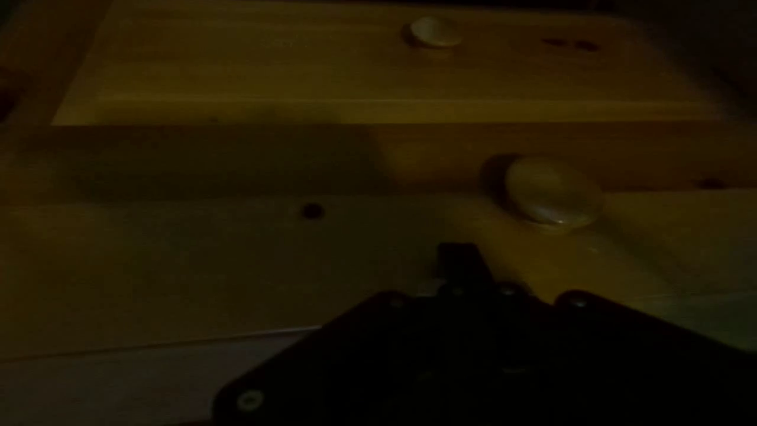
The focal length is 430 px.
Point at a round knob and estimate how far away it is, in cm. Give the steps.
Location: (434, 33)
Opposite edges: (410, 30), (459, 34)
Apparent size = √((459 − 410)² + (34 − 30)²) = 49 px
Physical size ≈ 4.3 cm
Depth = focal length × physical size ÷ apparent size = 430 × 4.3 ÷ 49 = 37.7 cm
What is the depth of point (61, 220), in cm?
20.5
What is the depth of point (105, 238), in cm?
20.0
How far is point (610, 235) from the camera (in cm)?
22.9
